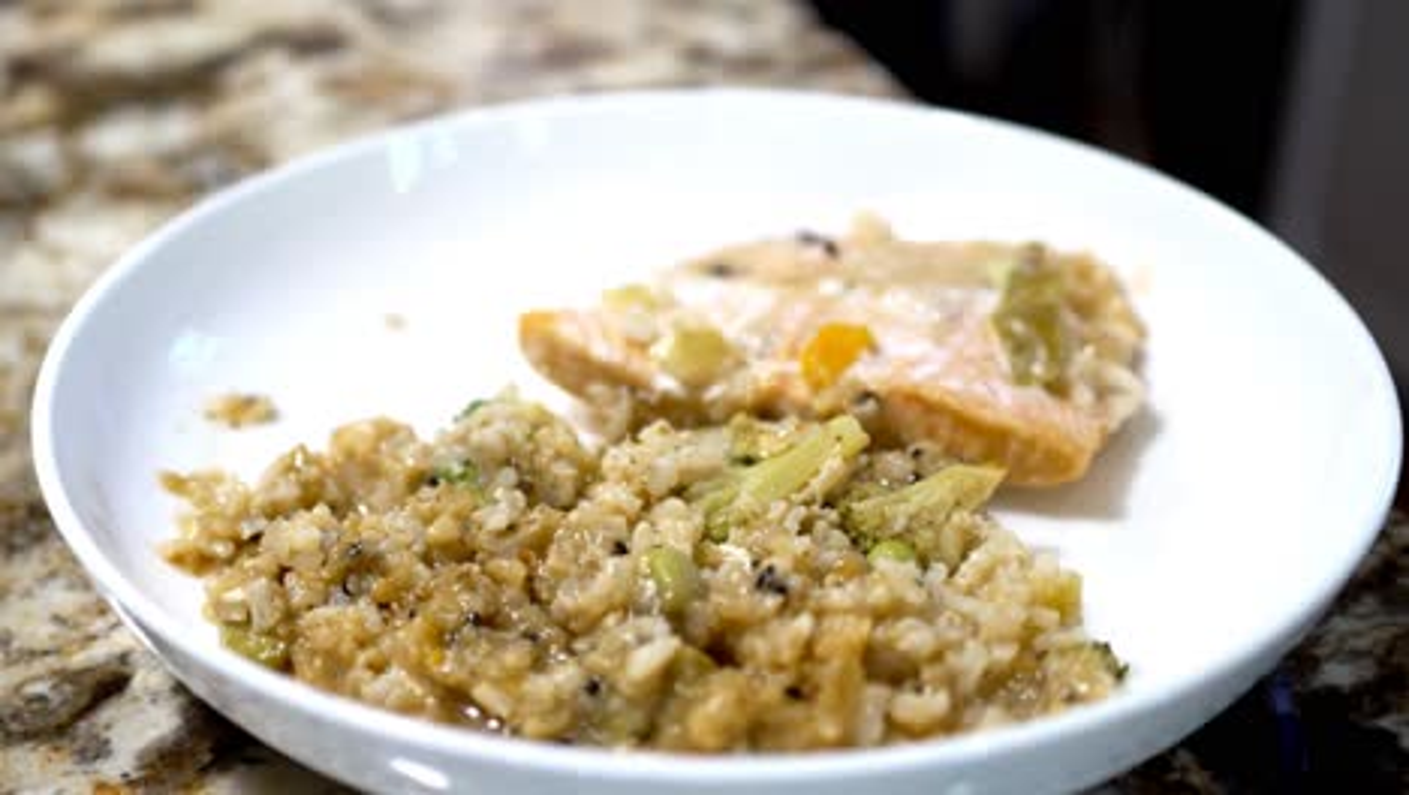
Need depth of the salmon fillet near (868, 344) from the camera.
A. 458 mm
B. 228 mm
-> A
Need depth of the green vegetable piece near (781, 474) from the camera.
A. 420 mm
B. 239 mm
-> A
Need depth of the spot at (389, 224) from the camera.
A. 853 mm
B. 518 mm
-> B
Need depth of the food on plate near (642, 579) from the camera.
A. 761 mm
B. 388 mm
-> B
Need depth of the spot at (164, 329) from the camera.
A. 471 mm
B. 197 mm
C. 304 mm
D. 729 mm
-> A
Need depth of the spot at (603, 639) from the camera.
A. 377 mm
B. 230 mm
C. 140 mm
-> A
